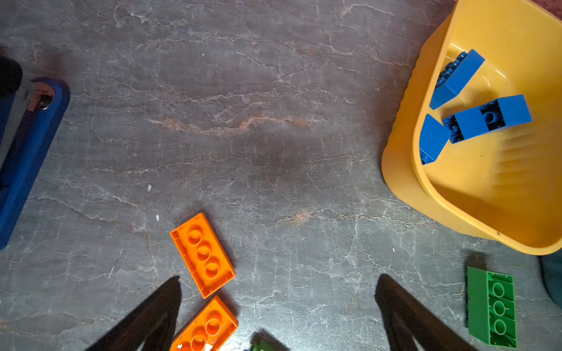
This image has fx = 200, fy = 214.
After rotating the image 180 degrees, would the long orange lego located at 207,262 be shown higher than the blue brick located at 455,76?
(A) no
(B) yes
Answer:
(B) yes
After swapping the blue brick located at 455,76 with the long orange lego located at 207,262, is the long orange lego located at 207,262 on the right or left side of the blue brick located at 455,76, as seen by the camera?
(A) right
(B) left
Answer:
(A) right
When the blue brick located at 455,76 is pulled away from the long orange lego located at 207,262, which side of the blue brick located at 455,76 goes last, right or left?
(A) left
(B) right
Answer:
(A) left
Is the part of the yellow tub located at 488,189 lost if only the right half of the frame is kept?
(A) yes
(B) no
Answer:
(B) no
